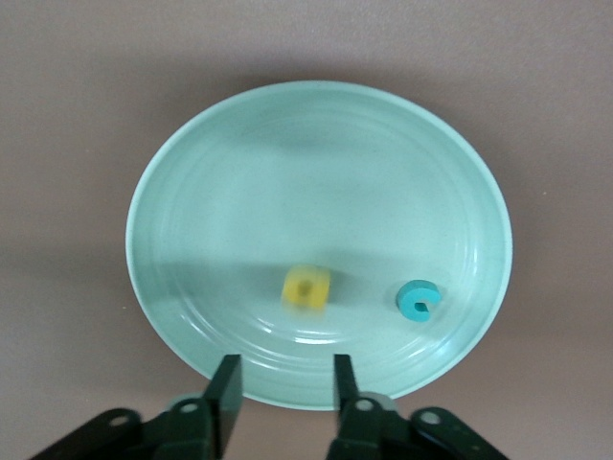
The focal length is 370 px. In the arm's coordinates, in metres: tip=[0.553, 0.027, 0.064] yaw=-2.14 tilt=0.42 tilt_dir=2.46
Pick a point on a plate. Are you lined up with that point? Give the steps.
Plate: pixel (337, 176)
Where the gripper would land: (297, 287)
Error right in the picture ~ 0.023 m
Error up in the picture ~ 0.067 m
Picture right, in the arm's axes = (cos(yaw), sin(yaw)) = (cos(-2.14), sin(-2.14)) = (-0.539, -0.842)
Picture up, in the arm's axes = (-sin(yaw), cos(yaw)) = (0.842, -0.539)
Move = error right * picture right + error up * picture up = 0.023 * (-0.539, -0.842) + 0.067 * (0.842, -0.539) = (0.044, -0.055) m
Target = tip + move = (0.553, 0.027) + (0.044, -0.055) = (0.597, -0.028) m
Distance to move = sqrt(0.044**2 + (-0.055)**2) = 0.070 m
Lined up (within 0.02 m)? 0.070 >= 0.02, so no
